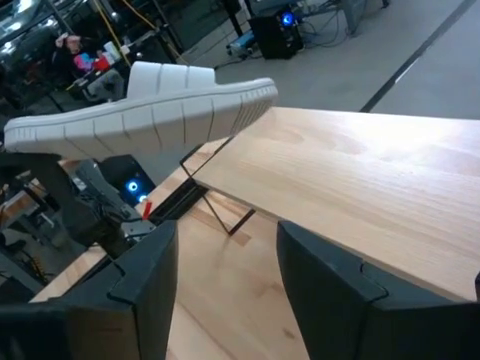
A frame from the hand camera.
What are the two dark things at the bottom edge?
They look like the gripper's two black fingers.

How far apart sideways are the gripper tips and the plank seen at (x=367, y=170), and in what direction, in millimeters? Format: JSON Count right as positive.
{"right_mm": 169}

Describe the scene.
A tilted view shows light wooden surfaces in a large indoor workspace with a grey floor. A white, ridged object on a dark support is at the upper left, and dark equipment with glowing blue lights stands in the background. A person is partly visible in the far upper left.

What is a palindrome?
A palindrome is a word or phrase that reads the same forwards and backwards.

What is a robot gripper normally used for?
It is used for grasping, holding and moving objects.

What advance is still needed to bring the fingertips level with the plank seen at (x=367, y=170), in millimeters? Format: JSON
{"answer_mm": 243}

